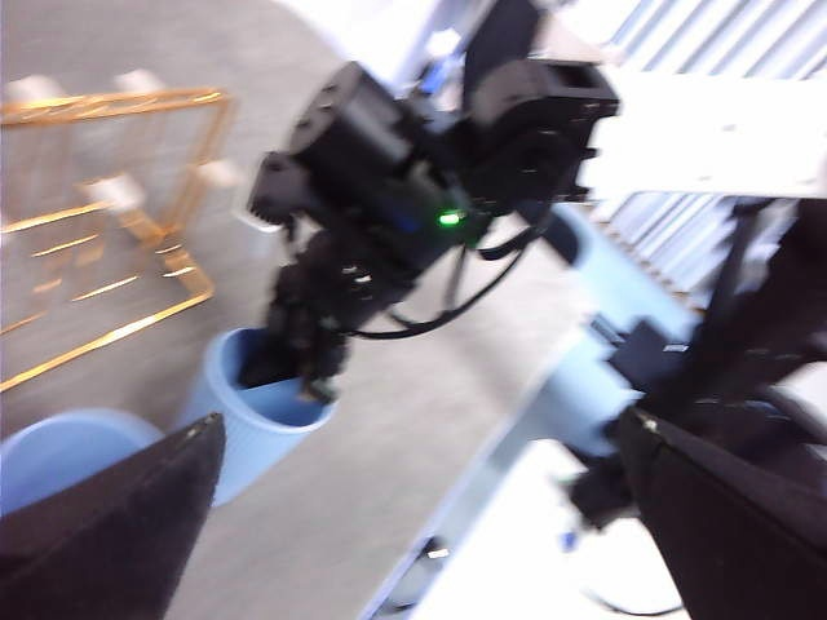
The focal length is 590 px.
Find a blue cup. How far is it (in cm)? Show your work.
Pixel: (256, 432)
Edges: (202, 369), (277, 461)
Apparent span = √((277 − 202)² + (461 − 369)²) = 119 px
True span ≈ 7.7 cm
Distance from the camera = focal length × true span / apparent span = 590 × 7.7 / 119 = 38.2 cm
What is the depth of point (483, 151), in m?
0.293
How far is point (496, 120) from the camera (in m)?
0.277
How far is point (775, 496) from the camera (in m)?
0.090
